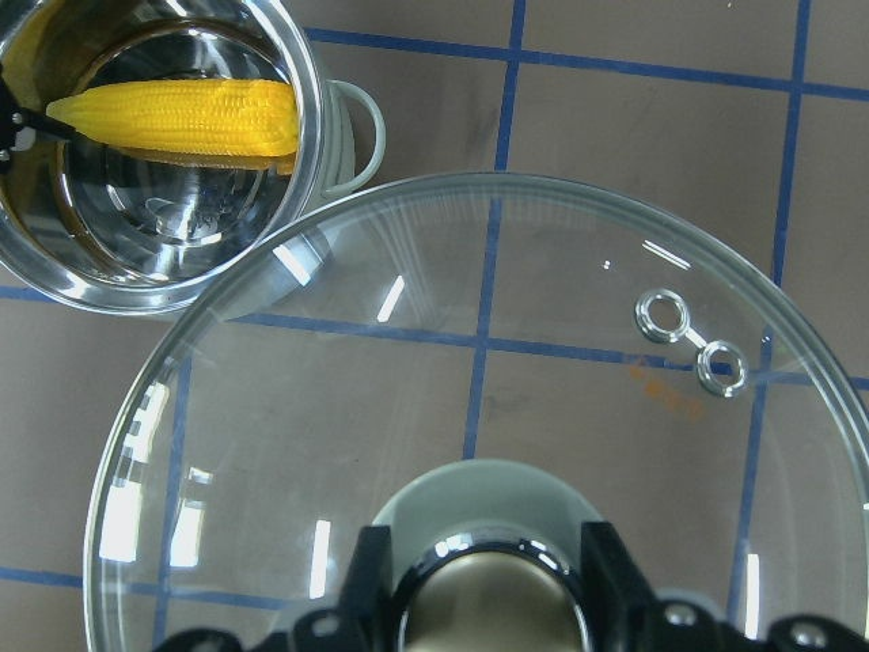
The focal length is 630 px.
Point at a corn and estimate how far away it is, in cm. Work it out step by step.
Location: (242, 118)
Edges: (172, 80), (172, 151)
Size in pixels = 151 - 80 = 71 px
Actual size ~ 4.7 cm
Depth = focal length * actual size / size in pixels = 630 * 4.7 / 71 = 41.7 cm
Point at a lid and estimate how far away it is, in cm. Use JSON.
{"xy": [550, 325], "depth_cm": 50.1}
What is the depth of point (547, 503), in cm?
15.3
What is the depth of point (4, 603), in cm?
52.9
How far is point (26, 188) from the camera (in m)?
0.42
